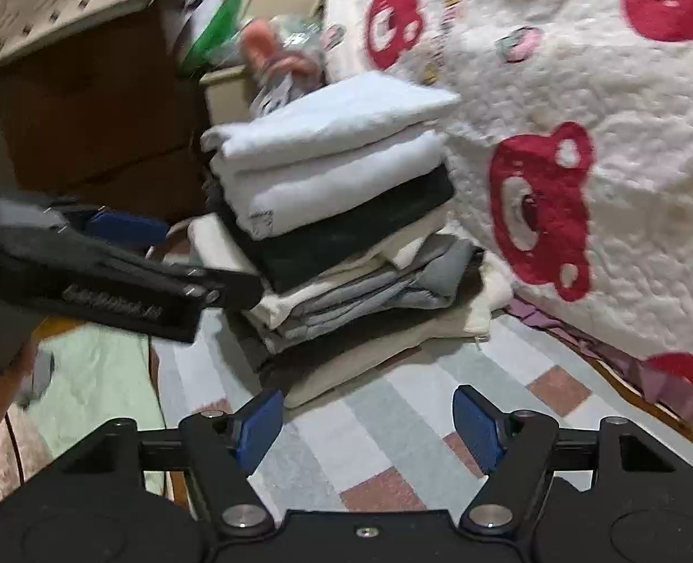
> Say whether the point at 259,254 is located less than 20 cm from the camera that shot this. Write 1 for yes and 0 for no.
0
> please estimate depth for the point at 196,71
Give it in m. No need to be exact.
0.86 m
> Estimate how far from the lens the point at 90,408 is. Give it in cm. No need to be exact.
52 cm
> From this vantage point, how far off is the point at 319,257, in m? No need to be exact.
0.43 m
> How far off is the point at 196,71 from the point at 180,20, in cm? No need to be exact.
14 cm
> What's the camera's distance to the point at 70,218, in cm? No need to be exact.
19 cm
